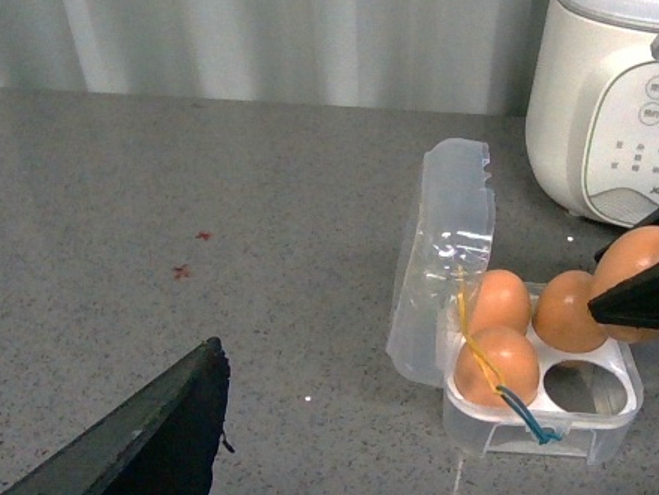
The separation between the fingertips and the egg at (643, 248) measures 184 mm.
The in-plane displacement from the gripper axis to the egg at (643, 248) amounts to 90 mm right and 66 mm down.
